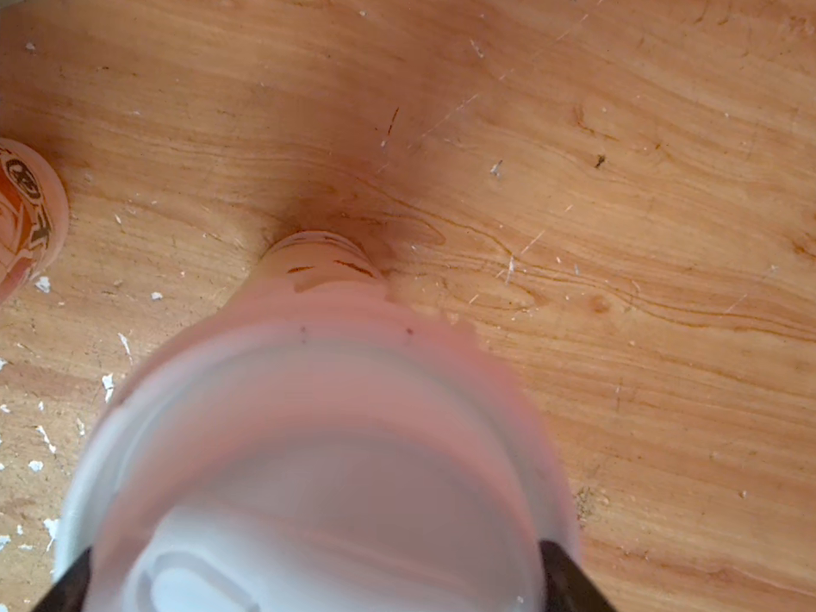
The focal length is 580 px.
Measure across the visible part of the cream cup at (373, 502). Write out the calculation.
True size ≈ 8.1 cm
Edge pixels: (65, 502), (572, 502)
Size in the image = 572 - 65 = 507 px
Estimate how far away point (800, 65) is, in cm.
25.6
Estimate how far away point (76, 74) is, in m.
0.247
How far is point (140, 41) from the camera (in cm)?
24.5
